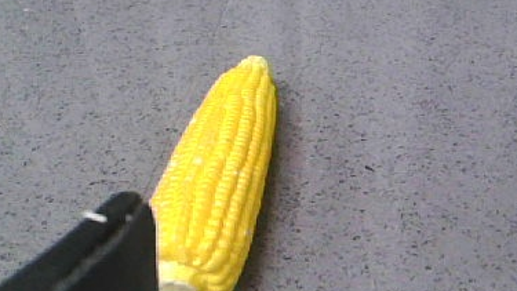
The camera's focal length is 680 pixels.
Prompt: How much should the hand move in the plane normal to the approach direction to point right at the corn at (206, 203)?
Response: left by 0.063 m and down by 0.102 m

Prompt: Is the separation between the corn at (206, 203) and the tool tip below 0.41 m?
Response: yes

